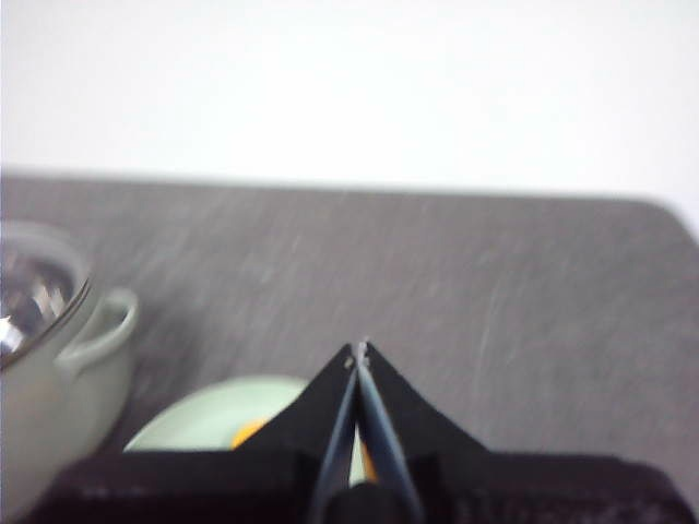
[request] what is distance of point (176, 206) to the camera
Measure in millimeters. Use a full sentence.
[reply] In camera coordinates, point (176, 206) has a depth of 803 millimeters.
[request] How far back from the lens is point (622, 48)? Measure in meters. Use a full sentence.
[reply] Point (622, 48) lies at roughly 0.677 meters from the camera.
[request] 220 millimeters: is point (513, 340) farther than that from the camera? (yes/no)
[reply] Yes.
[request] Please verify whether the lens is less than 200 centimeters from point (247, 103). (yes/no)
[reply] Yes.
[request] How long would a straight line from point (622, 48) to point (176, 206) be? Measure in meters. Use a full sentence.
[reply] The estimated distance from point (176, 206) to point (622, 48) is 0.699 meters.
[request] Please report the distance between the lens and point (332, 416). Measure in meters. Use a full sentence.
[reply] In camera coordinates, point (332, 416) has a depth of 0.089 meters.
